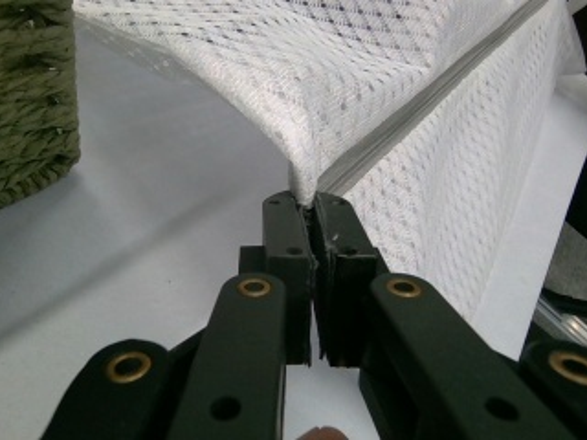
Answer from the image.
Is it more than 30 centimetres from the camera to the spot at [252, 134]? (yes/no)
No.
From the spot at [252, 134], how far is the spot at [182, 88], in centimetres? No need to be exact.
4
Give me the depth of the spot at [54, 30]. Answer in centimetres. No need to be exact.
9
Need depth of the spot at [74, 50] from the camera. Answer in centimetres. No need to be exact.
9
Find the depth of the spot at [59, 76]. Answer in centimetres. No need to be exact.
10
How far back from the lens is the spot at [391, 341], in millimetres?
63
